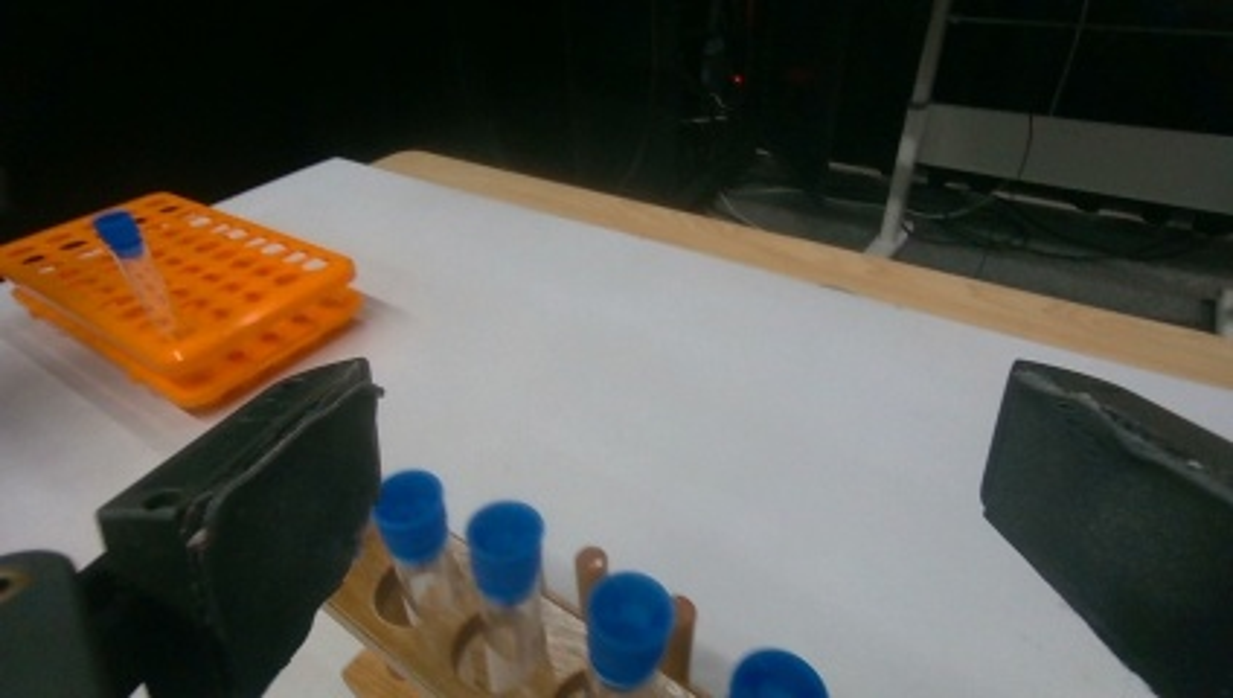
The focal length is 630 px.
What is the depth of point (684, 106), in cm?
176.2
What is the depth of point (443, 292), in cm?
45.8
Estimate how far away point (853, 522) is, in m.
0.28
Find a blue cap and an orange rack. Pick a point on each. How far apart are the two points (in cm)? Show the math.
Blue cap: at (632, 615), depth ≈ 11.8 cm
Orange rack: at (263, 298), depth ≈ 37.1 cm
Gap in the image plane ≈ 22.5 cm
Depth gap = 37.1 − 11.8 = 25.3 cm
Distance = √(gap in the image plane² + depth gap²) = √(22.5² + 25.3²) = 33.9 cm
